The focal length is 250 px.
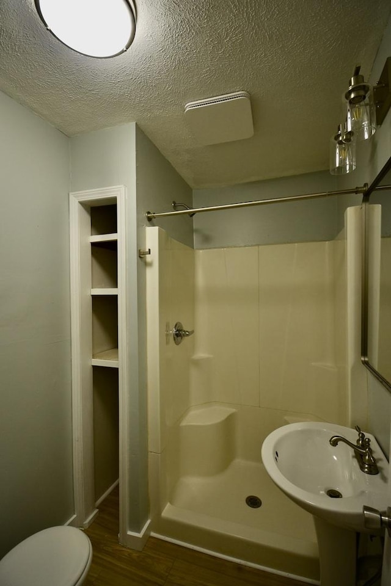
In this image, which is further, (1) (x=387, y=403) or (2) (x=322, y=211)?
(2) (x=322, y=211)

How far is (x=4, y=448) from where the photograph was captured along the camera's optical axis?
1.18 metres

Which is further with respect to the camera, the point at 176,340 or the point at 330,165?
the point at 176,340

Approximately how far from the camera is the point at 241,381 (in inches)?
85.2

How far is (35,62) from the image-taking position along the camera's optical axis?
1058 millimetres

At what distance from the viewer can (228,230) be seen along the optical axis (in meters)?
2.28

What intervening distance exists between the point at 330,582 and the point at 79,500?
1.37 m

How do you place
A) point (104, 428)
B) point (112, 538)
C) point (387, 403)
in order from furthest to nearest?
point (104, 428) → point (112, 538) → point (387, 403)

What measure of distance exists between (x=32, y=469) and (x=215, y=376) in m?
1.40

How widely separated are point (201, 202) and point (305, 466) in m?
2.13

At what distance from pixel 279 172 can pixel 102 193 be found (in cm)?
141

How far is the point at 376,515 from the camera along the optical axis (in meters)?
0.67

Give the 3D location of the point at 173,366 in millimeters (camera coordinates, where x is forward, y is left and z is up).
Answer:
(1786, 159, -524)

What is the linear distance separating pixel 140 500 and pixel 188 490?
49 centimetres

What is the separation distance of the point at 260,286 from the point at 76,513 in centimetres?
200

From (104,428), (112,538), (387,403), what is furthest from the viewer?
(104,428)

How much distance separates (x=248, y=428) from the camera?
212 cm

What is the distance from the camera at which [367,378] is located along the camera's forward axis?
50.8 inches

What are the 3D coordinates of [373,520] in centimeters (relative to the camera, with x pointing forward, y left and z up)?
(67, -48, -61)

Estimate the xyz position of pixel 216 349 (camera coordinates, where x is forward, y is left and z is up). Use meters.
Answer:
(2.24, -0.19, -0.50)

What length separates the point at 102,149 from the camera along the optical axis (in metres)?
1.52

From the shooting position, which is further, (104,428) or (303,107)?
(104,428)

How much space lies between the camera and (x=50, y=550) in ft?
3.41
